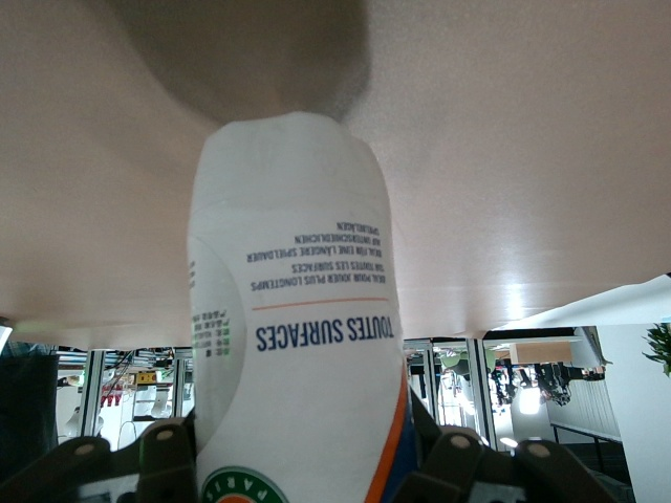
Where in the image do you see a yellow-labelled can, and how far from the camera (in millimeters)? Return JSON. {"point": null, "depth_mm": null}
The point at (352,33) or the point at (380,125), which one's closer? Return JSON. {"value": "point at (352,33)"}
Report the depth value at the point at (394,144). I need it in millimeters. A rough figure will do. Return JSON. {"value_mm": 192}
